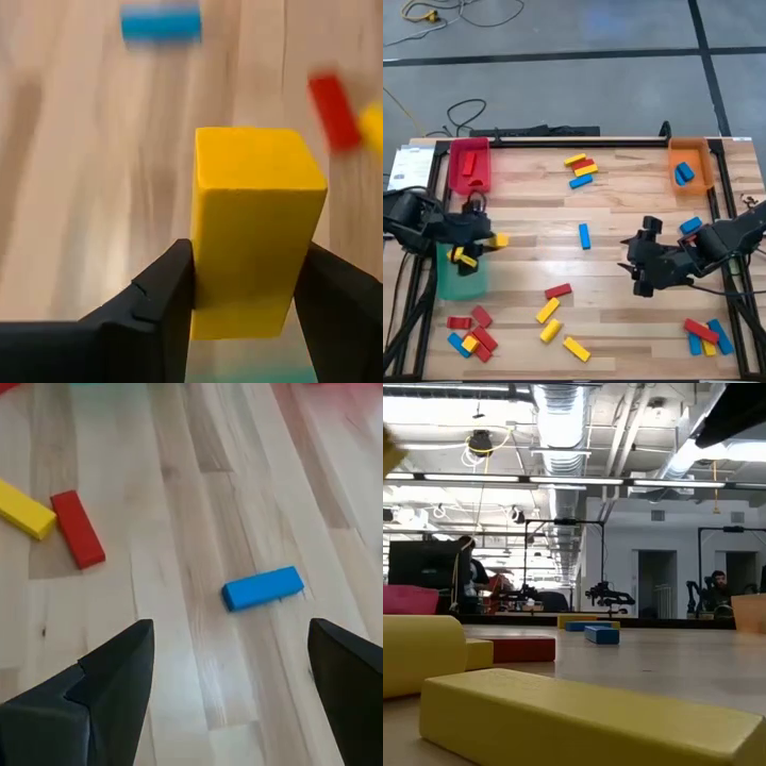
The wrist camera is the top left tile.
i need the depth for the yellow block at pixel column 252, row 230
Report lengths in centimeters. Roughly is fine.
Approximately 8 centimeters.
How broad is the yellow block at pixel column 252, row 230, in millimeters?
Approximately 29 millimeters.
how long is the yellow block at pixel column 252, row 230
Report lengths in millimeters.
Approximately 62 millimeters.
